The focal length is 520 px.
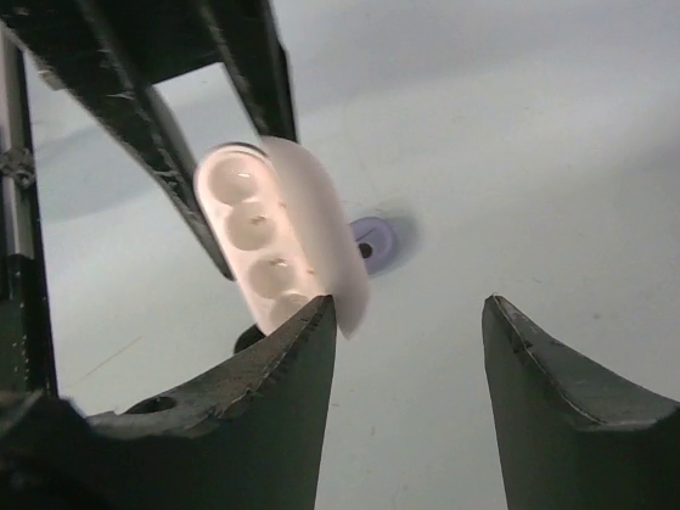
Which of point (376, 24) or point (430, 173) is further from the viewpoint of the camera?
point (376, 24)

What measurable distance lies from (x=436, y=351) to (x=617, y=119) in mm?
293

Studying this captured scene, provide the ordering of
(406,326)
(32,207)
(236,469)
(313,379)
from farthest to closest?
(32,207)
(406,326)
(313,379)
(236,469)

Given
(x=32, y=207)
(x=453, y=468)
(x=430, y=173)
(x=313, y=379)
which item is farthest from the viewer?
(x=32, y=207)

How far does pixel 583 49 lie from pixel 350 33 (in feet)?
0.811

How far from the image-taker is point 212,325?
47.4 centimetres

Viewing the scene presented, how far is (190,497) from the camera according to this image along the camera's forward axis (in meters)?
0.060

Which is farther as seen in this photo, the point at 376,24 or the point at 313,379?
the point at 376,24

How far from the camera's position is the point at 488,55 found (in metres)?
0.528

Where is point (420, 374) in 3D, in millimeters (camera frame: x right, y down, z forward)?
(68, 99, 433)

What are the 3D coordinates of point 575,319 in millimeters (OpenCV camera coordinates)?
(203, 56, 428)

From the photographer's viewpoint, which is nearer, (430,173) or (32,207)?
(430,173)

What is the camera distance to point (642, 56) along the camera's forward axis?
50.4 centimetres

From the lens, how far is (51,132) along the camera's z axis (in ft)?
1.851

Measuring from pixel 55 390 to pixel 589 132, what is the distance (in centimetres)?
54.0

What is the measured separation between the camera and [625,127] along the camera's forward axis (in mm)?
480

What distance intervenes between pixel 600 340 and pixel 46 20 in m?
0.428

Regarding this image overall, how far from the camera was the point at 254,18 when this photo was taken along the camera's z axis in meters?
0.144

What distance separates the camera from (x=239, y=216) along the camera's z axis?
15.9 centimetres

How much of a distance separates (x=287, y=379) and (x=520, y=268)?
1.297ft

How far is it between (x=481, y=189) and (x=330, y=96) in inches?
7.13

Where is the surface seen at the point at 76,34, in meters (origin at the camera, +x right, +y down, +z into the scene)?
(-0.064, -0.054, 0.136)

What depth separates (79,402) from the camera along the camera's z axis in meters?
0.469
